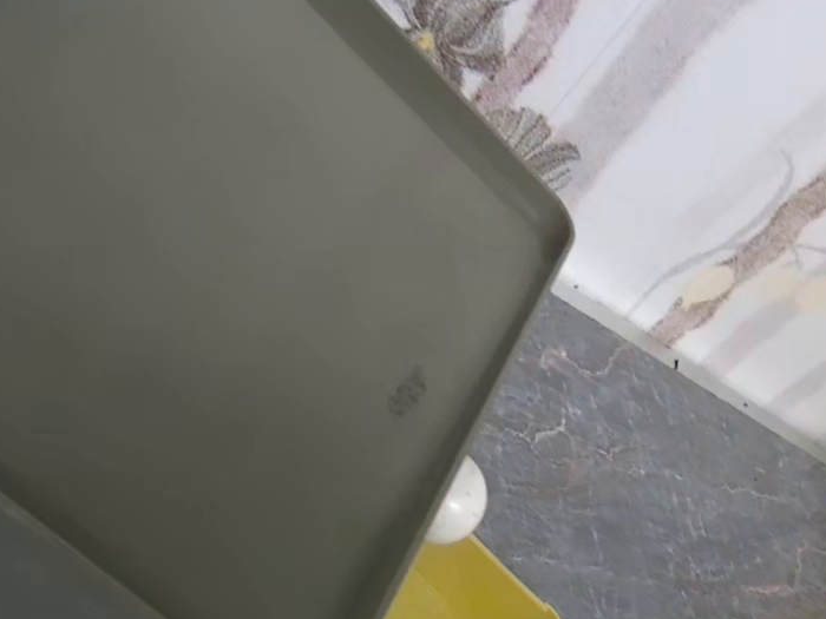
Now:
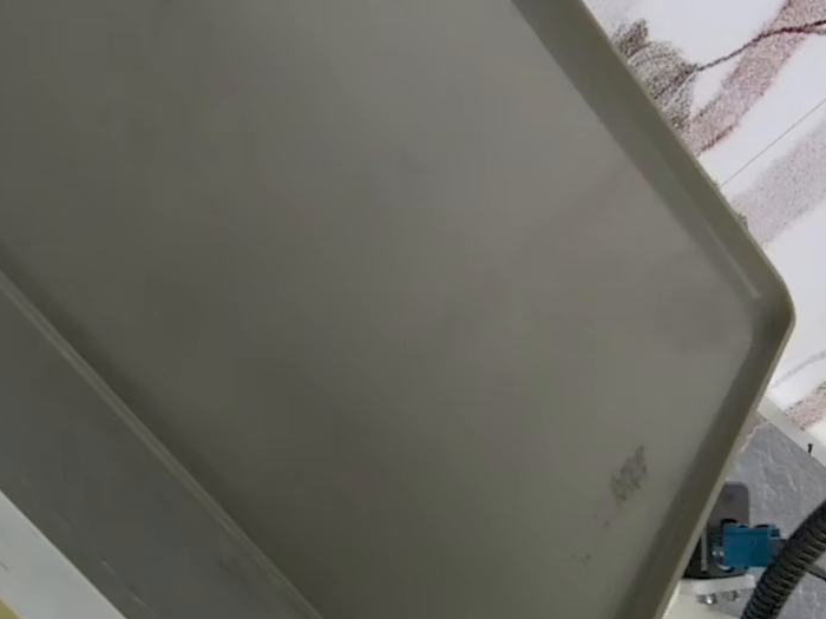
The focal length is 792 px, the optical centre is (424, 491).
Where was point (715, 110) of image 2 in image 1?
[527, 42]
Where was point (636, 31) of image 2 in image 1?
out of view
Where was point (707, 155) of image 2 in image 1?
[527, 88]
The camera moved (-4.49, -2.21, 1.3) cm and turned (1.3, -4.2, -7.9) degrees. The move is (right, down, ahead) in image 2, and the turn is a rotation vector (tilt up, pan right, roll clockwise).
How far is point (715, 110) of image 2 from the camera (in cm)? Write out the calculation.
Same point in image 1: (527, 42)
Lens distortion: small, but non-square pixels can throw off triangulation
Depth ≈ 51.0 cm
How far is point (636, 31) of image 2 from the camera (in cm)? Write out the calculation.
Same point in image 1: out of view, so can't triangulate
Depth ≈ 48.1 cm
